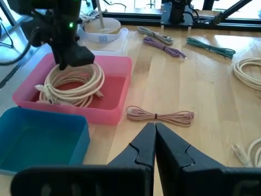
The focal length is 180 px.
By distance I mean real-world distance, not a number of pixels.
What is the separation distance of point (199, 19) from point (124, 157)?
76.8cm

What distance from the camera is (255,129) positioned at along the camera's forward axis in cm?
38.8

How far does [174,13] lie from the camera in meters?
0.68

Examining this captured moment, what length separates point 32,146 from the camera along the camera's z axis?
39.3cm

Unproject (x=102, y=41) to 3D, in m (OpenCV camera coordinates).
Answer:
(-0.101, -0.206, 0.642)

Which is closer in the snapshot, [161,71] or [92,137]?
[92,137]

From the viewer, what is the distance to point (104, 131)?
0.41 m

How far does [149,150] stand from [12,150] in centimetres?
42.5

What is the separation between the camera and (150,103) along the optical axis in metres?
0.46

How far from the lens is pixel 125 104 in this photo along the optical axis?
459 millimetres

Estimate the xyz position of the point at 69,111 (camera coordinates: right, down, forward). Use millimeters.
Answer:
(-134, 31, 393)

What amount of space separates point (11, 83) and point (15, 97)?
68.97 inches

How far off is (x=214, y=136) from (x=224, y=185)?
1.291 ft

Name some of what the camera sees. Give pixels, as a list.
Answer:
- coil (73, 87)

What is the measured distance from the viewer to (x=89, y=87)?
41.6 cm

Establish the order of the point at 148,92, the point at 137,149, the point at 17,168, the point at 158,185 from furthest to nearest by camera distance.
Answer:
the point at 148,92, the point at 17,168, the point at 158,185, the point at 137,149

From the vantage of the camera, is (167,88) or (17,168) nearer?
(17,168)

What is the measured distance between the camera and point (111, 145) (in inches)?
15.22
